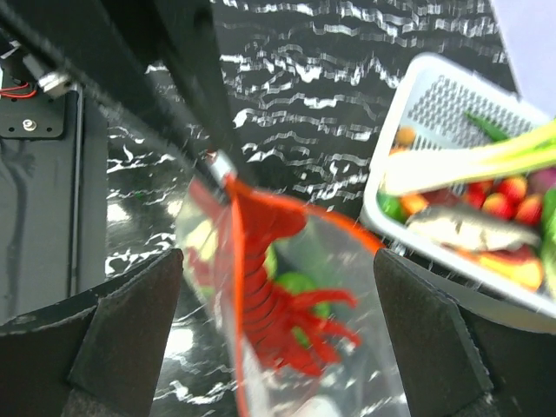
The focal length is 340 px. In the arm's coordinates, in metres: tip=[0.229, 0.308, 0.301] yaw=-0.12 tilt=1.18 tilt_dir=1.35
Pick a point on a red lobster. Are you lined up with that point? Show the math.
Red lobster: at (261, 206)
Spot straight below the gripper: (258, 270)
Offset right in the picture ≈ -0.004 m
Offset up in the picture ≈ 0.028 m
Picture right, in the arm's axes = (cos(yaw), sin(yaw)) = (cos(-0.12), sin(-0.12)) = (0.993, -0.120)
Picture up, in the arm's axes = (-sin(yaw), cos(yaw)) = (0.120, 0.993)
Move = offset right × picture right + offset up × picture up = -0.004 × (0.993, -0.120) + 0.028 × (0.120, 0.993) = (-0.001, 0.028) m
Goal = tip + move = (0.229, 0.308) + (-0.001, 0.028) = (0.228, 0.336) m
Distance to move = √((-0.001)² + 0.028²) = 0.028 m
Lined up (within 0.02 m)? 0.028 ≥ 0.02, so no
